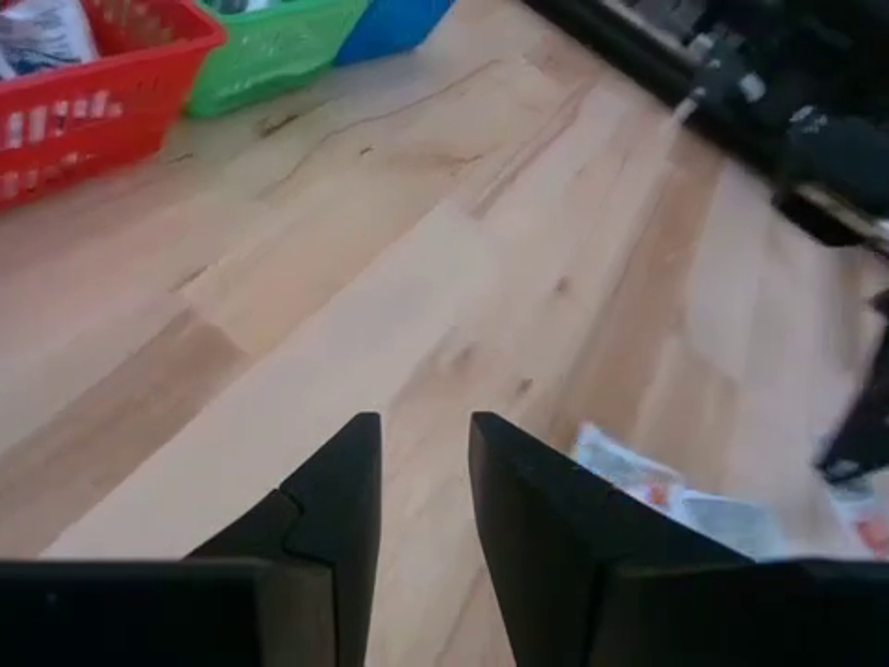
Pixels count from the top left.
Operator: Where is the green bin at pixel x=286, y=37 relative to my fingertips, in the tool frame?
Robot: Left 1.9in, then up 3.5in, then forward 7.2in
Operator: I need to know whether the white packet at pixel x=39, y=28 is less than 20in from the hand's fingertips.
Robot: Yes
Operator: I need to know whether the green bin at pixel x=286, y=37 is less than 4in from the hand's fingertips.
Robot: No
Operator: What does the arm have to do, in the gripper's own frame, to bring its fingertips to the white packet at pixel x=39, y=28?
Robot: Left 5.1in, then up 3.4in, then forward 5.5in
